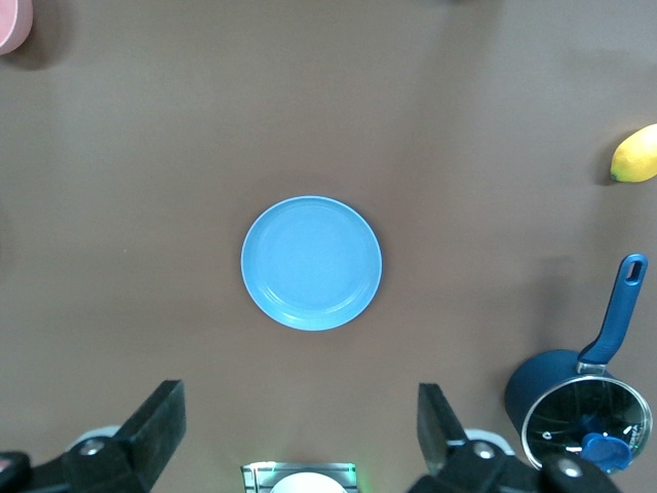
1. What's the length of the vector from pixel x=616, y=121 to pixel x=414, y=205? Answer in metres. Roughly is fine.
0.28
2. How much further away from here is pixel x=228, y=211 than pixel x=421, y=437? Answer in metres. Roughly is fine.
0.43
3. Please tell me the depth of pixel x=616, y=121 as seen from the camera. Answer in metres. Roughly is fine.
0.52
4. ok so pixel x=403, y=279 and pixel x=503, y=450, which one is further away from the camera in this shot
pixel x=403, y=279
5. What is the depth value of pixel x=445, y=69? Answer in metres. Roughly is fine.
0.51
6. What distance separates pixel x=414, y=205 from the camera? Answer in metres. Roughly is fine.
0.55
